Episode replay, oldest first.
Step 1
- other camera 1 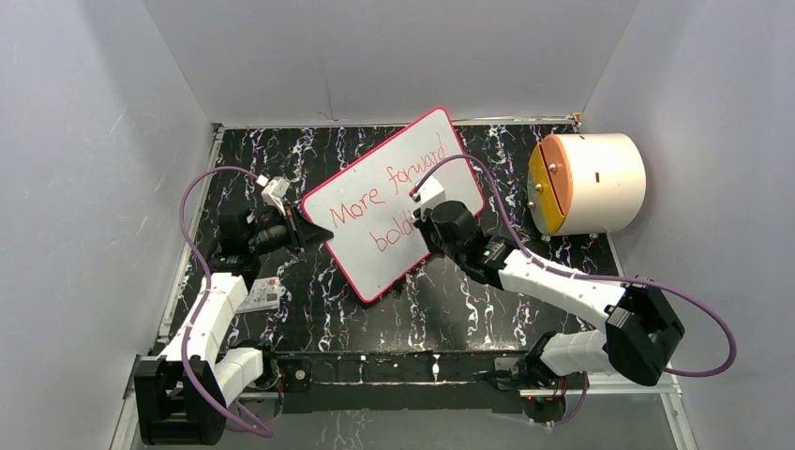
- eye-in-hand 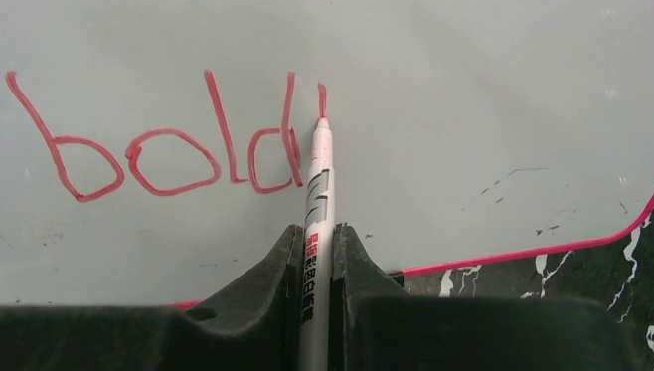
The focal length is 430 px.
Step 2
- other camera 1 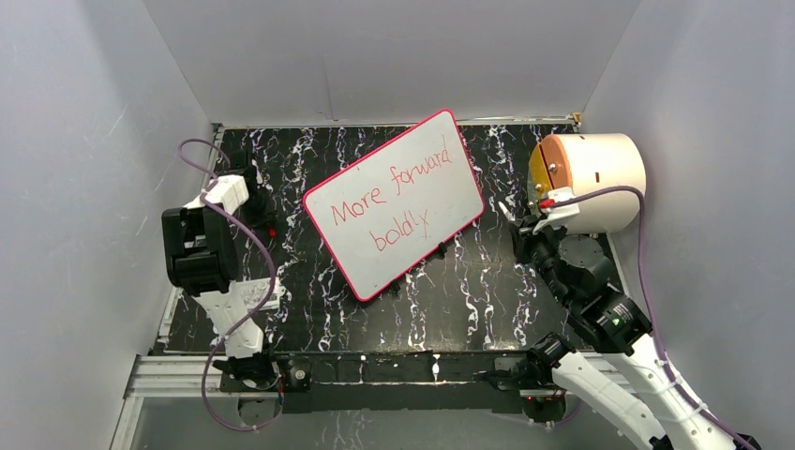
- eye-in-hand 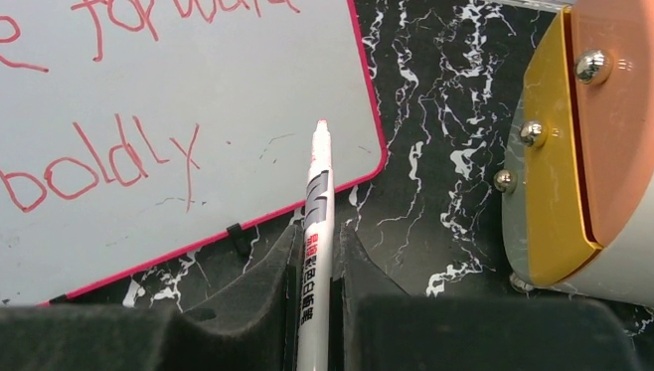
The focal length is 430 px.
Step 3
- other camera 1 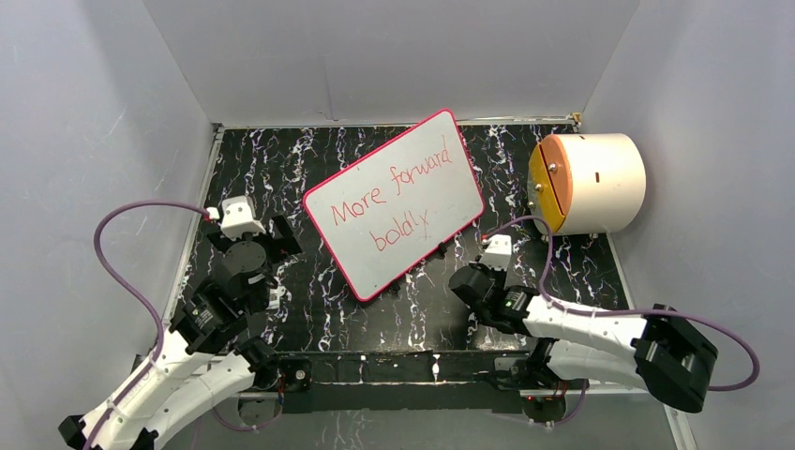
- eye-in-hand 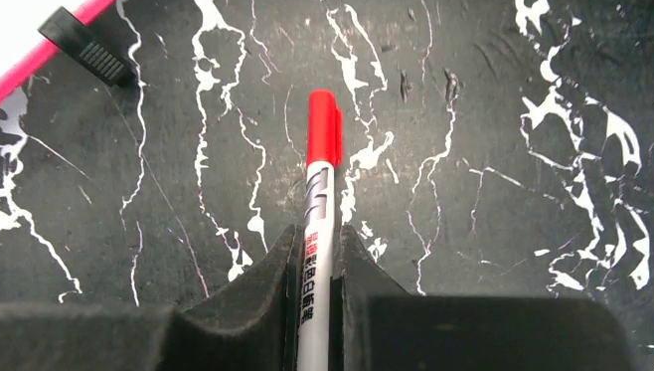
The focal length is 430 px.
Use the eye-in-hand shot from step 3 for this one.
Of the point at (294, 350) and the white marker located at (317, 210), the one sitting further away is the white marker located at (317, 210).
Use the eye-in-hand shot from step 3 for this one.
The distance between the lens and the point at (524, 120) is 7.5 inches.
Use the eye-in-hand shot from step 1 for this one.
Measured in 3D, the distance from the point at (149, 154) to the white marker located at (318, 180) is 2.9 inches.
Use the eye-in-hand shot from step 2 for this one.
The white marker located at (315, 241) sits 5.3 inches from the camera.
